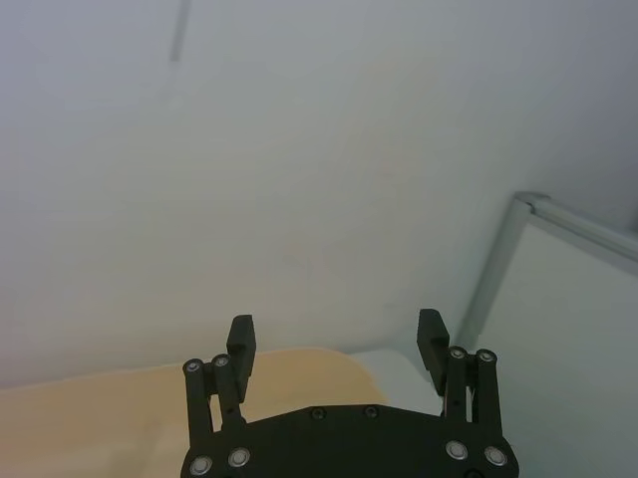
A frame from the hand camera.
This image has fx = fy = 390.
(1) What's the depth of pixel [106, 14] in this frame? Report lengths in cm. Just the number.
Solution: 26.4
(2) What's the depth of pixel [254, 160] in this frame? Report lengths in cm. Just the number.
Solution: 35.2
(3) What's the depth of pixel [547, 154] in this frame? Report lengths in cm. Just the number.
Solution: 49.1
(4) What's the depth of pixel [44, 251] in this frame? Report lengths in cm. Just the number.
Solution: 32.3
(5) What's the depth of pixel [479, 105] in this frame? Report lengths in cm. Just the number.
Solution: 41.3
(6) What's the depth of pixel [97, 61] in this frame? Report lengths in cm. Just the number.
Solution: 27.6
